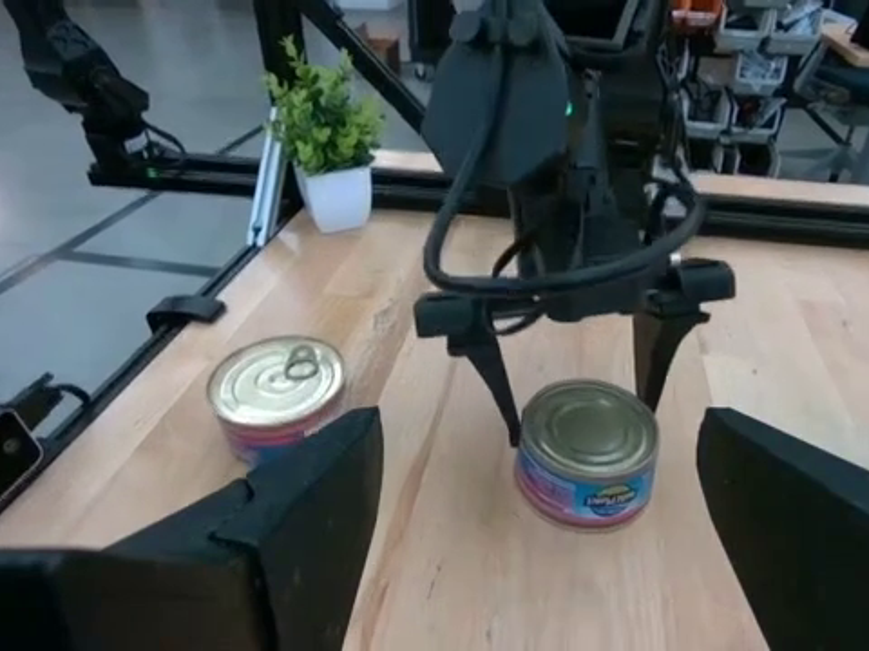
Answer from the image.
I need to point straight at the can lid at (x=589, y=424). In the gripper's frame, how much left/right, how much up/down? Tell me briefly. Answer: Go 4.9 centimeters right and 11.1 centimeters down.
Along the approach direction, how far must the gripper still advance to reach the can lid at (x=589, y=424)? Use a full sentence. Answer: To be level with the can lid at (x=589, y=424), the gripper must still advance 19.6 centimeters.
